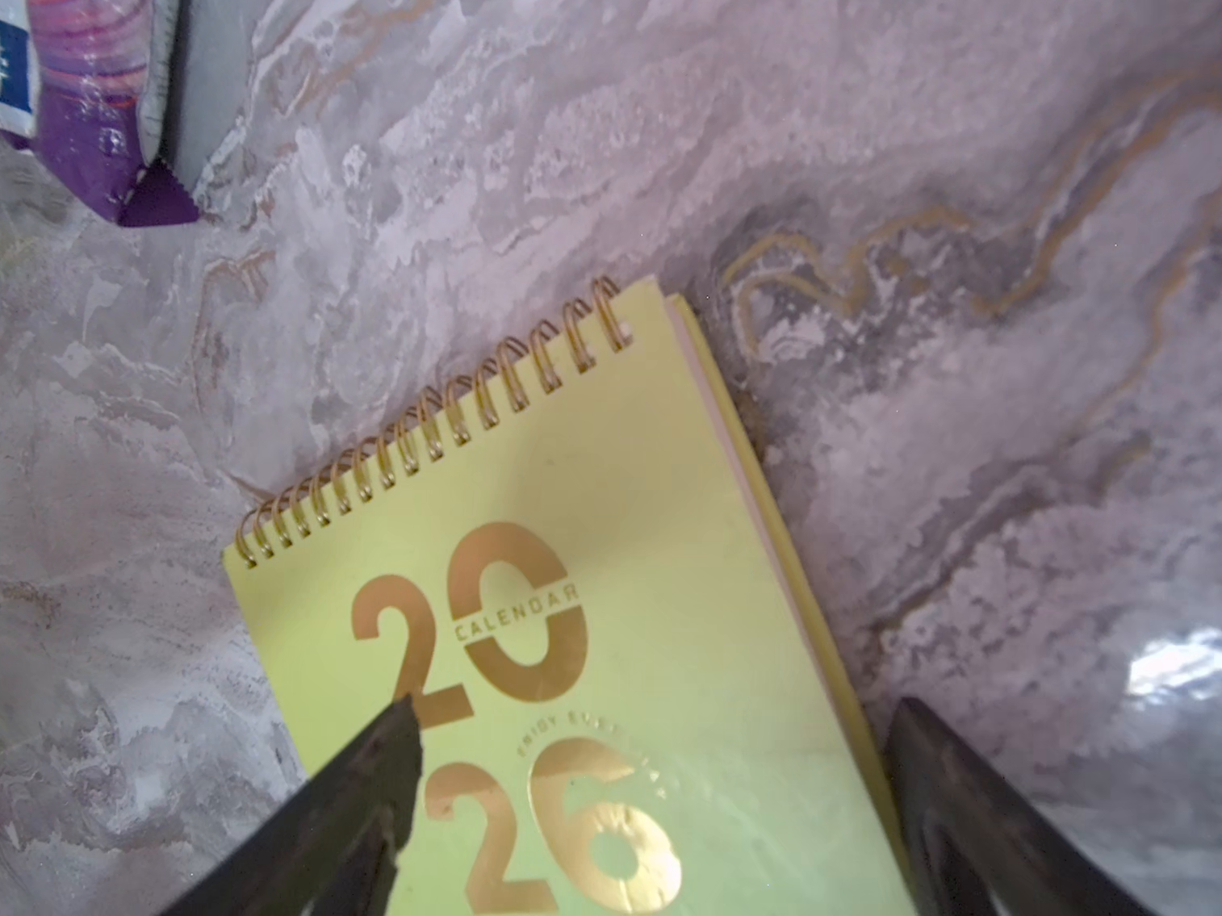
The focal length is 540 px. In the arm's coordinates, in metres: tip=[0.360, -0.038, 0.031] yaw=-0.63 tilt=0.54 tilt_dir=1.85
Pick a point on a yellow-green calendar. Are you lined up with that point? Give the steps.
Yellow-green calendar: pixel (535, 564)
Where the gripper would land: (669, 701)
Offset right in the image ~ -0.031 m
Offset up in the image ~ 0.020 m
Image right, in the arm's axes = (cos(yaw), sin(yaw)) = (cos(-0.63), sin(-0.63)) = (0.808, -0.589)
Image up, in the arm's axes = (-sin(yaw), cos(yaw)) = (0.589, 0.808)
Move = offset right * image right + offset up * image up = -0.031 * (0.808, -0.589) + 0.020 * (0.589, 0.808) = (-0.013, 0.034) m
Target = tip + move = (0.360, -0.038) + (-0.013, 0.034) = (0.347, -0.004) m
Distance to move = sqrt((-0.013)**2 + 0.034**2) = 0.036 m
Lined up (within 0.02 m)? 0.036 >= 0.02, so no
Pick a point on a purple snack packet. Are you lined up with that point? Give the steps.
Purple snack packet: pixel (35, 33)
Where the gripper would land: (669, 701)
Offset right in the image ~ -0.163 m
Offset up in the image ~ 0.131 m
Image right, in the arm's axes = (cos(yaw), sin(yaw)) = (cos(-0.63), sin(-0.63)) = (0.808, -0.589)
Image up, in the arm's axes = (-sin(yaw), cos(yaw)) = (0.589, 0.808)
Move = offset right * image right + offset up * image up = -0.163 * (0.808, -0.589) + 0.131 * (0.589, 0.808) = (-0.055, 0.202) m
Target = tip + move = (0.360, -0.038) + (-0.055, 0.202) = (0.305, 0.164) m
Distance to move = sqrt((-0.055)**2 + 0.202**2) = 0.209 m
Lined up (within 0.02 m)? 0.209 >= 0.02, so no
